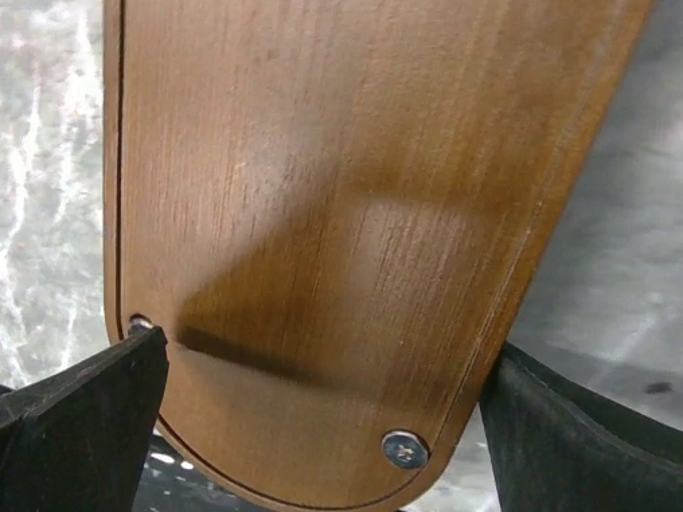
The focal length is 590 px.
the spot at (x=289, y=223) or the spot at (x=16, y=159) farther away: the spot at (x=16, y=159)
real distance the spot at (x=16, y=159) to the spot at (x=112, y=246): 70 mm
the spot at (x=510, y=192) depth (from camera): 107 mm
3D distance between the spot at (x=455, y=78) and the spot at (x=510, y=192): 23 mm
